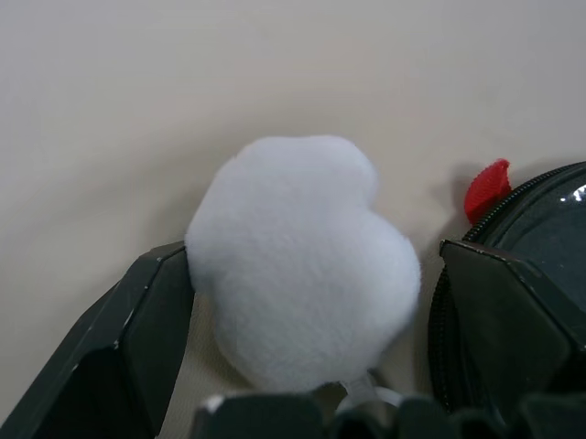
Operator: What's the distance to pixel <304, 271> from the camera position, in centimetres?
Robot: 8.0 cm.
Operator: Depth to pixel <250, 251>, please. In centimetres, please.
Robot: 8.2 cm.
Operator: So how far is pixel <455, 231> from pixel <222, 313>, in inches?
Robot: 3.6 in.
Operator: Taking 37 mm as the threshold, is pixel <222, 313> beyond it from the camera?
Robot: Yes.
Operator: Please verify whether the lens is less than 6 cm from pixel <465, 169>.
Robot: No.
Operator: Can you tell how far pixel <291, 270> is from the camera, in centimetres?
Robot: 8.1 cm.
